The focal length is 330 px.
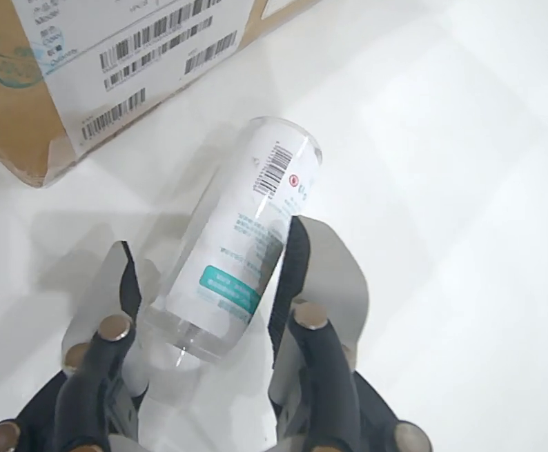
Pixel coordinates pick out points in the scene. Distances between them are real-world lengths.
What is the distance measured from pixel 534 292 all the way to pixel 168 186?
21.7 cm

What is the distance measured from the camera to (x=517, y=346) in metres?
0.198

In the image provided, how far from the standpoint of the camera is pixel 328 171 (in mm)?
180

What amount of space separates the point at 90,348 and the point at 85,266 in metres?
0.065

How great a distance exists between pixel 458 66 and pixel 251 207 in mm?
200

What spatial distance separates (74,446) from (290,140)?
0.110 meters

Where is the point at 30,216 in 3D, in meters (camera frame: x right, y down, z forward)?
(-0.103, -0.003, 0.126)

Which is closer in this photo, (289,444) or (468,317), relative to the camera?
(289,444)

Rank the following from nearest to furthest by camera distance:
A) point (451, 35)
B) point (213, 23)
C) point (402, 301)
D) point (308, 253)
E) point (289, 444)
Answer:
point (289, 444) → point (308, 253) → point (213, 23) → point (402, 301) → point (451, 35)

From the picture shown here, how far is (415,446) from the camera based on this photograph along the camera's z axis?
0.223ft

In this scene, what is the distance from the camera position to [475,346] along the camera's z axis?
0.188 metres

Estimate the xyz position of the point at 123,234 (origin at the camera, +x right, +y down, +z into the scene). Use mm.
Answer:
(-66, 5, 138)

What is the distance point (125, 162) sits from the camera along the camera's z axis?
145 mm

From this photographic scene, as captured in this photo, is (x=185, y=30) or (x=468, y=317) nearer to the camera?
(x=185, y=30)

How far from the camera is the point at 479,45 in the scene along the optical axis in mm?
244

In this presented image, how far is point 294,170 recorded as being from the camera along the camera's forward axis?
126mm

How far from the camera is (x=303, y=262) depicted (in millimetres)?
100

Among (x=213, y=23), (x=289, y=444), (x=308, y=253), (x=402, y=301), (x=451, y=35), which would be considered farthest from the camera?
(x=451, y=35)

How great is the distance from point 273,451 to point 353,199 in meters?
0.138

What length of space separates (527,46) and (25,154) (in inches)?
13.29

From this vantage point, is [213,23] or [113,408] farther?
[213,23]

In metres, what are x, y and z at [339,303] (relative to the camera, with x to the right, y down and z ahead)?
(0.017, 0.022, 0.092)

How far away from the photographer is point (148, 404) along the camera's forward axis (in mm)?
127
